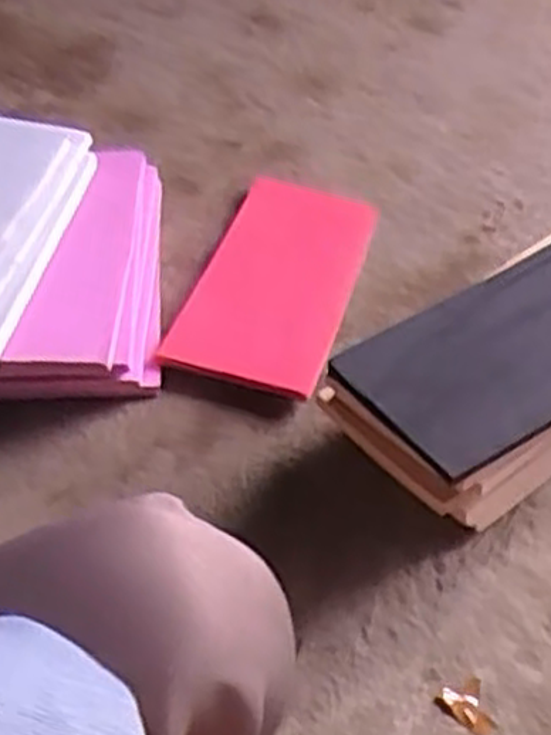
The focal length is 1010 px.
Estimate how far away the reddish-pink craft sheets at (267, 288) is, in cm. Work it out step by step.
Edge pixels: (305, 186), (234, 382)
Actual span: about 20.4 cm
Apparent span = sqrt((305 - 234)^2 + (382 - 186)^2) = 208 px
Distance from the camera = focal length * actual span / apparent span = 1010 * 20.4 / 208 = 99.1 cm
